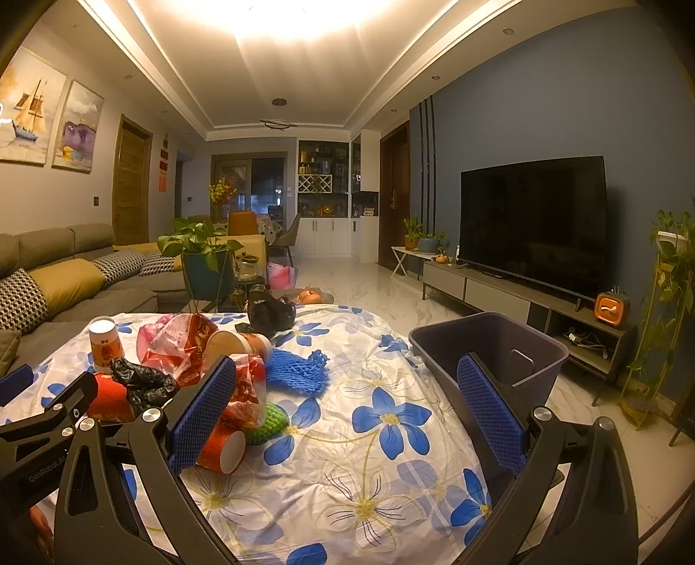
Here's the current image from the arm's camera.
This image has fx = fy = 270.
Question: Could you estimate how far the point at (446, 178) is from the camera? Answer in a sentence.
Answer: The scene depth at the point at (446, 178) is 8.8 ft.

Question: From where the camera stands, is the point at (322, 299) or the television at (532, 224) closer? Answer in a sentence.
Answer: Looking at the point at (322, 299) and the television at (532, 224), the camera sits closer to the point at (322, 299).

Question: Which is the more faraway one, the point at (463, 80) or the point at (462, 339)? Answer in a sentence.
Answer: Measured from the camera, the farther of the point at (463, 80) and the point at (462, 339) is the point at (463, 80).

Question: depth of the point at (250, 62)
Answer in a sentence.
Answer: The z-distance from the camera to the point at (250, 62) is 7.1 ft.

Question: Do you think the point at (158, 446) or the point at (405, 416) is closer to the camera? Answer in a sentence.
Answer: Between the point at (158, 446) and the point at (405, 416), the lens is nearest to the point at (158, 446).

